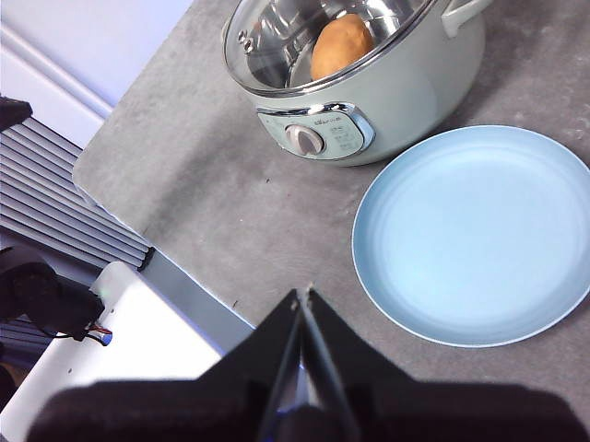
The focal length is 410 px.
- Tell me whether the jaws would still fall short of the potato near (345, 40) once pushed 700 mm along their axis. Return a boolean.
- false
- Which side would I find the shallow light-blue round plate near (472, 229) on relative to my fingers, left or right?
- Right, as far as I can tell.
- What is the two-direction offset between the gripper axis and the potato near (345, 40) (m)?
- To center the potato near (345, 40) on the tool axis, the gripper moves 0.042 m right and 0.088 m up.
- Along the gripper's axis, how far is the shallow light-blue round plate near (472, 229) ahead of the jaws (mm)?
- I'd say 223 mm.
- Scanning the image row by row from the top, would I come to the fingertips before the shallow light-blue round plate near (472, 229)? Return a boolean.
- False.
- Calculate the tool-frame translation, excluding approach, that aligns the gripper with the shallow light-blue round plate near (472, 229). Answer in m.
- It's 0.150 m right and 0.068 m down in the gripper's frame.
